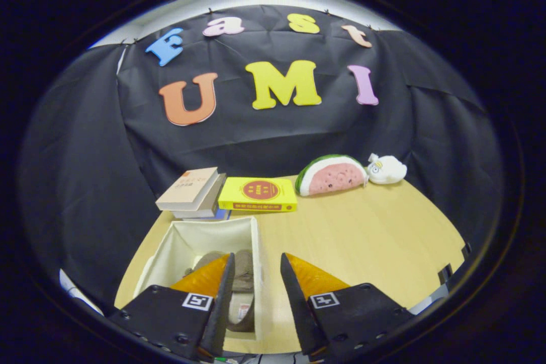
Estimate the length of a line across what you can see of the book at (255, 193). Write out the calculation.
Actual span ≈ 26.2 cm
Endpoints: (221, 193), (295, 195)
Apparent span = √((295 − 221)² + (195 − 193)²) = 74 px
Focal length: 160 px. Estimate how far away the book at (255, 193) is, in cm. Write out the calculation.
Depth = focal length × actual span / apparent span = 160 × 26.2 / 74 = 56.6 cm
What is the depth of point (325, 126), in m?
0.77
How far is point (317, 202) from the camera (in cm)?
56.8
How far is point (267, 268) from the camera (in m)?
0.34
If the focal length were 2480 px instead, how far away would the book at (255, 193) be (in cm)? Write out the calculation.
Depth = focal length × actual span / apparent span = 2480 × 26.2 / 74 = 878.1 cm
